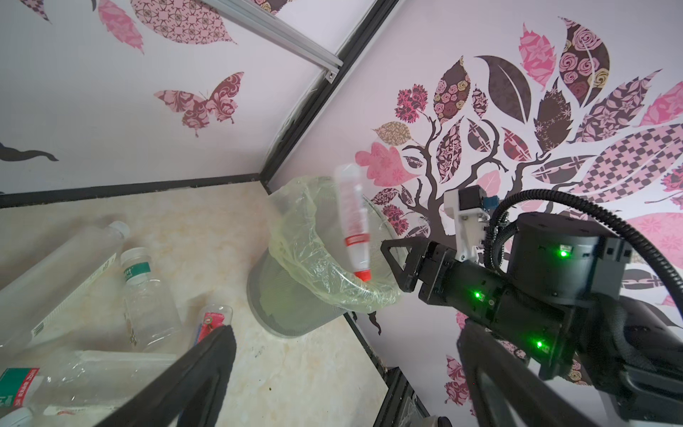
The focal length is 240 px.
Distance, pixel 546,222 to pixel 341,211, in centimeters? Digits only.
29.9
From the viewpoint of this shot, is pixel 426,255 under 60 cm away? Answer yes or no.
Yes.
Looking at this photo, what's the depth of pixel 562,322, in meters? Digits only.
0.203
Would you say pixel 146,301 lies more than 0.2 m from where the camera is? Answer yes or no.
Yes.
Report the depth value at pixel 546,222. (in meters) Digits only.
0.214
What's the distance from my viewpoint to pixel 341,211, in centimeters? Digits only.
44.7
